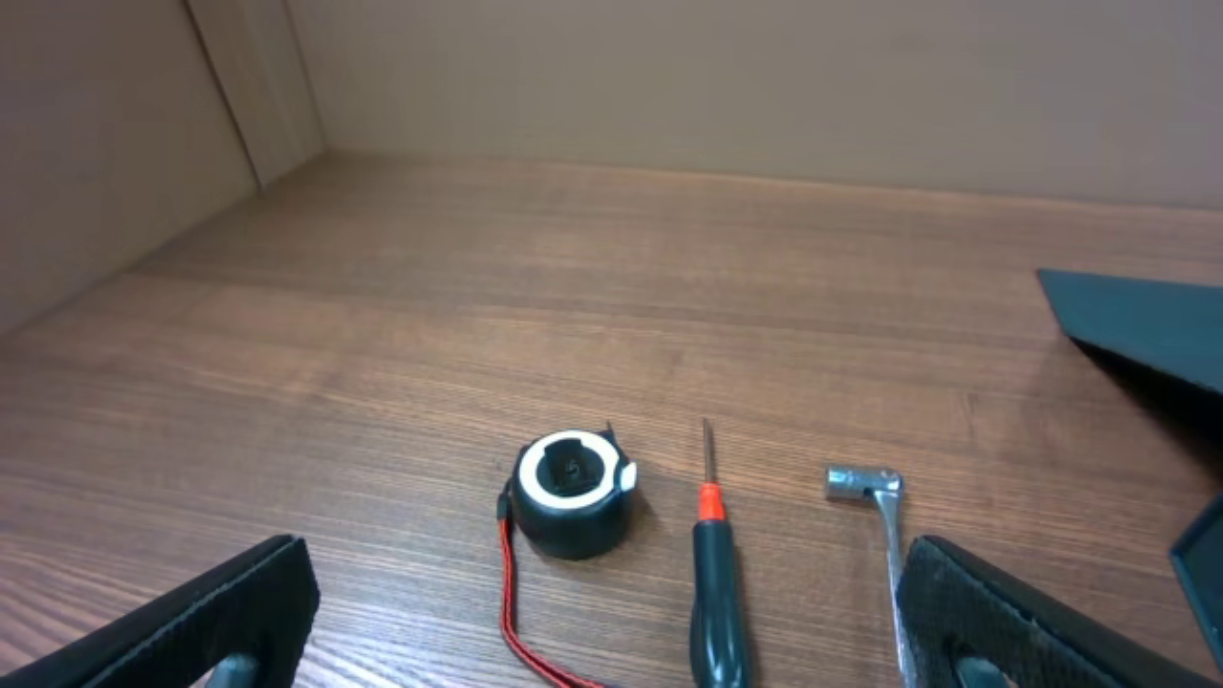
[request] open gripper how much for the round black tape reel near (576, 474) (cm)? Use a full sentence.
[reply] The round black tape reel near (576, 474) is approximately 5.0 centimetres in width.
[request] I'm trying to figure out if the round black tape reel near (576, 474) or the screwdriver near (719, 658) is closer to the camera. Which? Use a full sentence.
[reply] Checking the round black tape reel near (576, 474) against the screwdriver near (719, 658), the one with less depth is the screwdriver.
